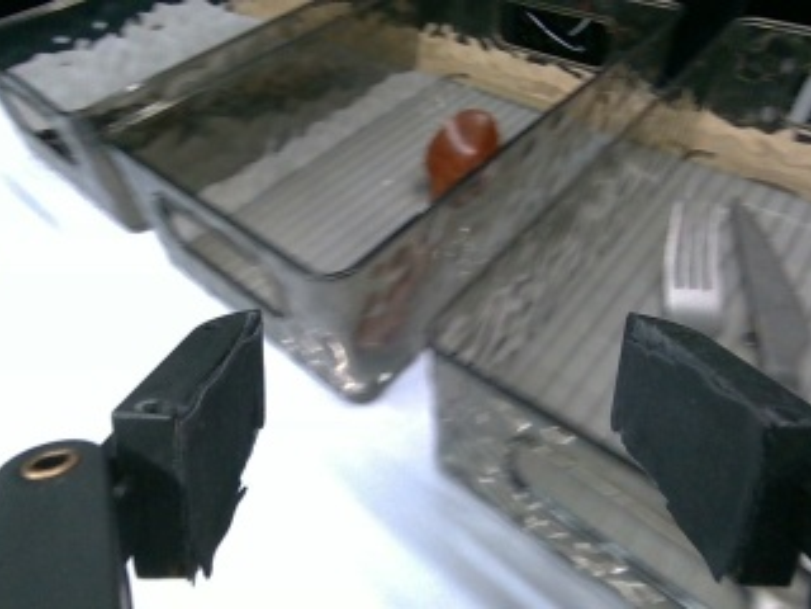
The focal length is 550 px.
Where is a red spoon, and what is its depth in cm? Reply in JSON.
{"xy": [462, 145], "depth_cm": 31.3}
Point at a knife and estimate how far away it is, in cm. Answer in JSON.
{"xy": [774, 298], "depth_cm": 24.5}
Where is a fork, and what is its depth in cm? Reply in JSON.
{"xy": [690, 260], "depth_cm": 26.5}
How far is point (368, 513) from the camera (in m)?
0.196
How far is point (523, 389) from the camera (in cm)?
22.8
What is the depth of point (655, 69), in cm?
29.1
